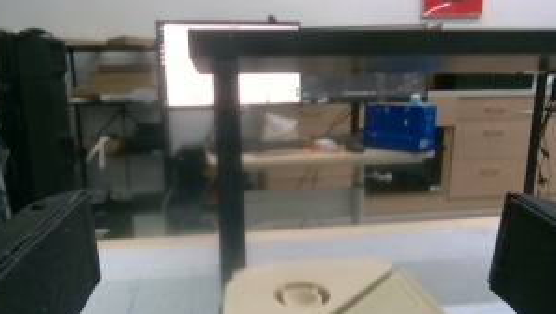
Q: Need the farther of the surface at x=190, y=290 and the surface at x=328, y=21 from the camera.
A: surface at x=328, y=21
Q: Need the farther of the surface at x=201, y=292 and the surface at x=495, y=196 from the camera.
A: surface at x=495, y=196
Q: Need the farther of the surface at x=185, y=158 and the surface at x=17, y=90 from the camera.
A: surface at x=185, y=158
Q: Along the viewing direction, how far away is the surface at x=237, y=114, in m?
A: 0.23
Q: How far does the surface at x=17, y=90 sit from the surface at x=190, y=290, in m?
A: 2.10
